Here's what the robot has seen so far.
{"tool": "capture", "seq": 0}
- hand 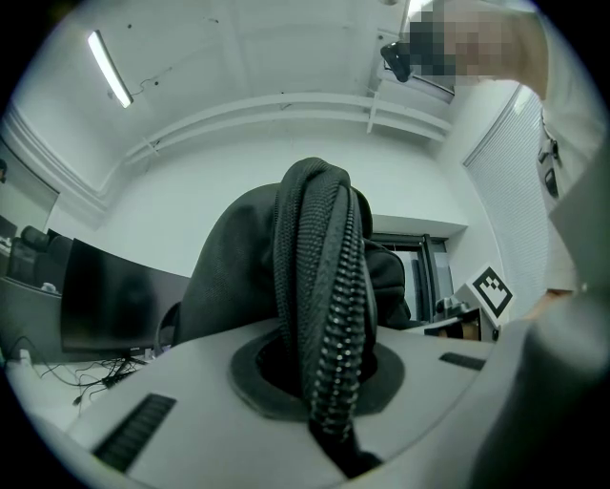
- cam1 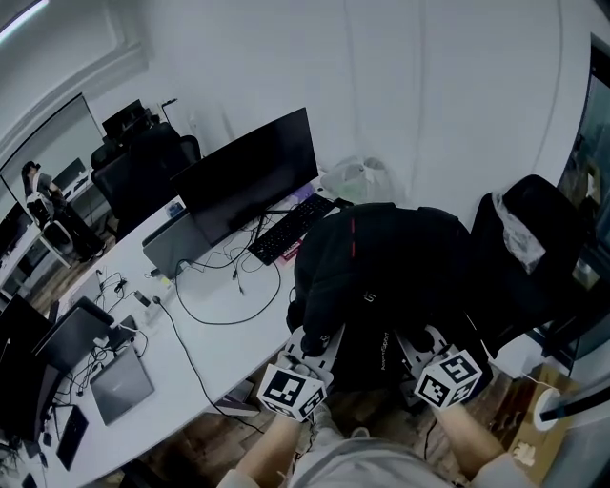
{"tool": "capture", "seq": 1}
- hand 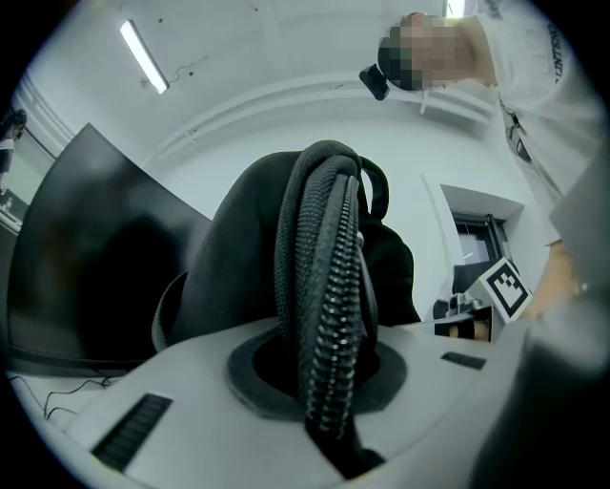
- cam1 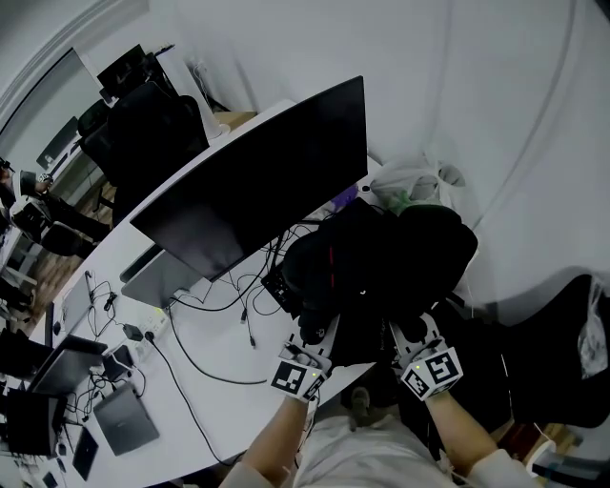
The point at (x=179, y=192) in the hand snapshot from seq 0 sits 1.177 m from the camera.
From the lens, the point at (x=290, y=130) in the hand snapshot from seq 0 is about 1.427 m away.
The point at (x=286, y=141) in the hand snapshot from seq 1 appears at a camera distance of 1.203 m.
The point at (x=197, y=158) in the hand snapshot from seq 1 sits 1.561 m from the camera.
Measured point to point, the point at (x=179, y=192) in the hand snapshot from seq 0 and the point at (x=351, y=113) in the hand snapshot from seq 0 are 1.913 m apart.
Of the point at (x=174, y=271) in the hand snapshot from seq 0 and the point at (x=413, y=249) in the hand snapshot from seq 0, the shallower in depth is the point at (x=174, y=271) in the hand snapshot from seq 0.
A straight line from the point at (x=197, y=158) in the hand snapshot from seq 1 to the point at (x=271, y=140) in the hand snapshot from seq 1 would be 1.204 m long.
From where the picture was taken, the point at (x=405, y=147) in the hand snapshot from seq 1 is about 0.904 m away.
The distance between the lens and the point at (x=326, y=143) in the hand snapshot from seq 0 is 1.322 m.
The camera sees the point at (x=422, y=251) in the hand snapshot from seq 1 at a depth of 0.604 m.
